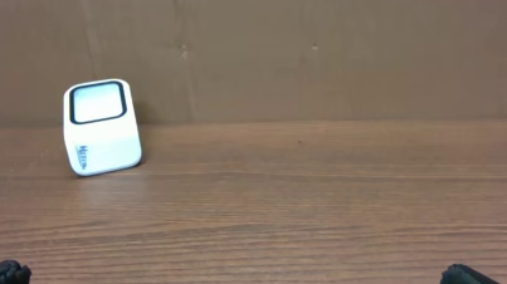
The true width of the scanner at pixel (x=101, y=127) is 9.0 cm.
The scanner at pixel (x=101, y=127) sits 51.2 cm from the camera.
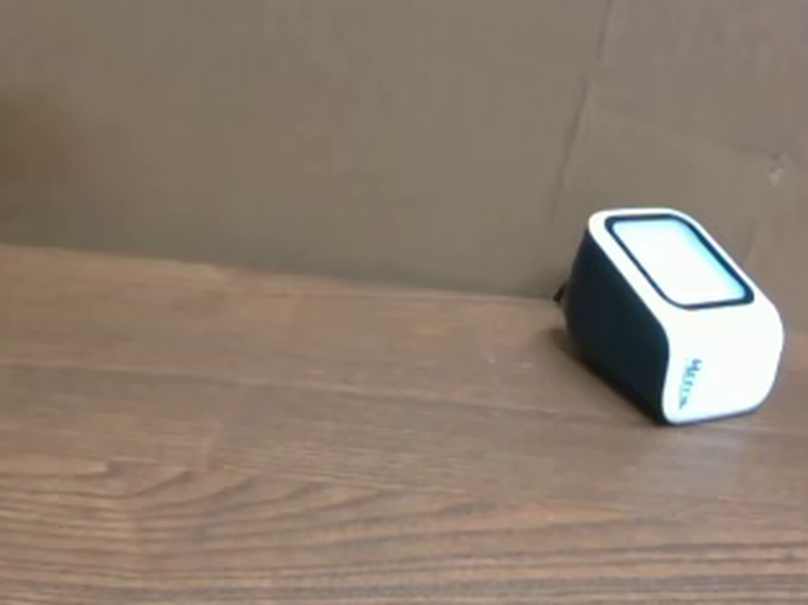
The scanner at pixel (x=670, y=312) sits 46.5 cm from the camera.
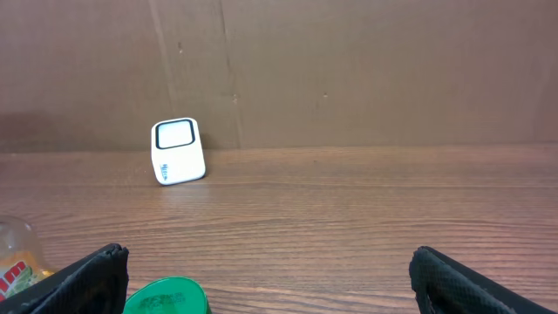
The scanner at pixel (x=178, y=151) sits 51.3 cm from the camera.
